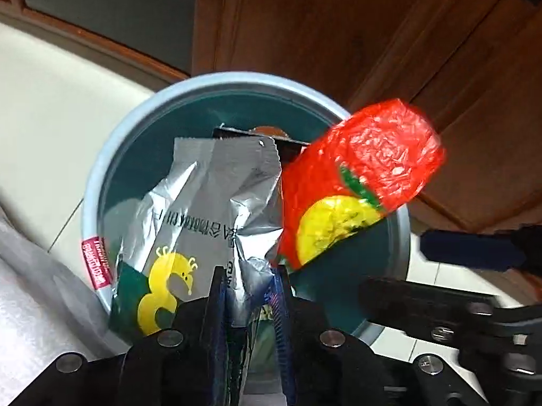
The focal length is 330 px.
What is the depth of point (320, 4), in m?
0.363
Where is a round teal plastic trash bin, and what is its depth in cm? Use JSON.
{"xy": [133, 161], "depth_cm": 23.1}
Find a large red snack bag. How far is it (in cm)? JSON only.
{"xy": [372, 164], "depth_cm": 23.6}
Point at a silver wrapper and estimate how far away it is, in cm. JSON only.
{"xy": [216, 212], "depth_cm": 12.0}
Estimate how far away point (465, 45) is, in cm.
29.9
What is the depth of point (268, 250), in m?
0.114
